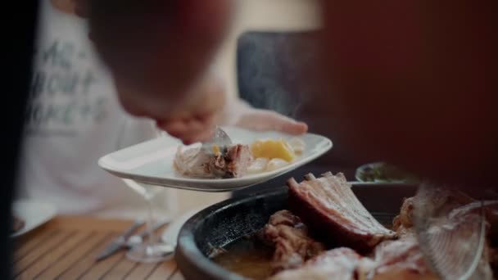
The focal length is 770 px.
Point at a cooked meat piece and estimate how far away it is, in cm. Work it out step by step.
Location: (336, 212)
Edge pixels: (288, 180), (380, 241)
Size in the image = sqrt((380 - 288)**2 + (241 - 180)**2) = 110 px
True size ~ 12.5 cm
Depth = focal length * true size / size in the image = 770 * 12.5 / 110 = 87.5 cm
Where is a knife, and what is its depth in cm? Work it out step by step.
Location: (129, 238)
Edge pixels: (97, 257), (169, 219)
Size in the image = sqrt((169 - 97)**2 + (257 - 219)**2) = 81 px
True size ~ 13.7 cm
Depth = focal length * true size / size in the image = 770 * 13.7 / 81 = 130.2 cm
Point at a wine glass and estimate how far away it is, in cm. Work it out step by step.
Location: (152, 239)
Edge pixels: (149, 262), (157, 131)
Size in the image = sqrt((157 - 149)**2 + (262 - 131)**2) = 131 px
True size ~ 21.3 cm
Depth = focal length * true size / size in the image = 770 * 21.3 / 131 = 125.2 cm
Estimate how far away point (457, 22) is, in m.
0.61
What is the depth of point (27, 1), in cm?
71.5
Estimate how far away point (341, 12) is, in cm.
61.6
